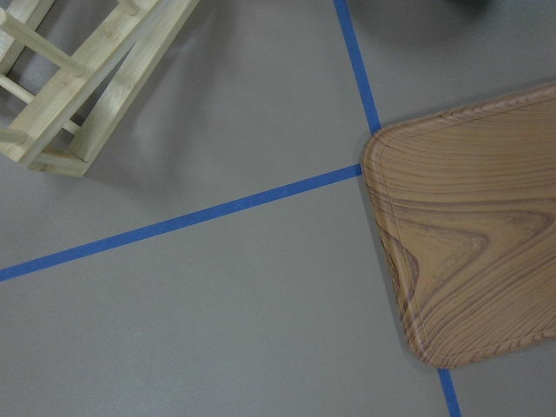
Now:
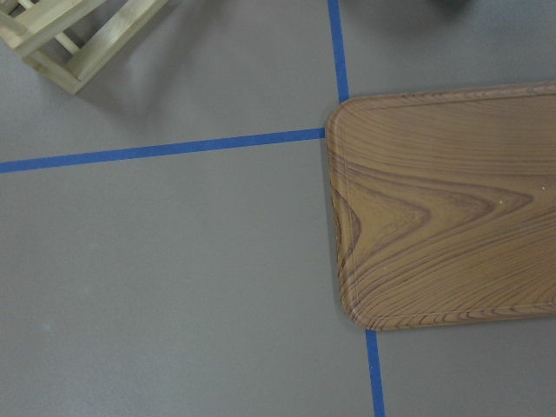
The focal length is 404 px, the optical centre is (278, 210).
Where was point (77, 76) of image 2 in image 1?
[83, 159]
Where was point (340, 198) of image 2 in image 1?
[392, 239]
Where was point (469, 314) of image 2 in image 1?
[544, 334]
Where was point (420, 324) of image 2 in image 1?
[495, 354]
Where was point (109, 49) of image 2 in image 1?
[112, 122]
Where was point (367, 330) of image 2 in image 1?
[440, 369]
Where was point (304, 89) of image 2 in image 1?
[331, 126]
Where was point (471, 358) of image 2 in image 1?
[550, 376]
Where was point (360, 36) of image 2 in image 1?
[382, 57]
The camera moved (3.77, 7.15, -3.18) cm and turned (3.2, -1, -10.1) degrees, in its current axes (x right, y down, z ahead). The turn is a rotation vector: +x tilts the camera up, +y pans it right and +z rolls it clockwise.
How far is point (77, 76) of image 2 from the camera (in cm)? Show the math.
In image 1: (83, 159)
Lens distortion: small
Corrected for the turn = (83, 159) rotated by (-3.2, 1, 10.1) degrees = (103, 150)
Parallax in y = 150 - 76 = 74 px
Pixels from centre = 150 - 210 = -60 px
Depth = (focal length * move down - pixels from centre * move ahead) / parallax = (404 * 7.15 - (-60) * (-3.18)) / 74 = (2888.6 - 190.8) / 74 = 2697.8 / 74 = 36.5 cm
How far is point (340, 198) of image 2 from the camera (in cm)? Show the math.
In image 1: (392, 239)
Lens distortion: small
Corrected for the turn = (392, 239) rotated by (-3.2, 1, 10.1) degrees = (391, 282)
Parallax in y = 282 - 198 = 84 px
Pixels from centre = 282 - 210 = 72 px
Depth = (focal length * move down - pixels from centre * move ahead) / parallax = (404 * 7.15 - 72 * (-3.18)) / 84 = (2888.6 - (-228.96)) / 84 = 3117.56 / 84 = 37.1 cm
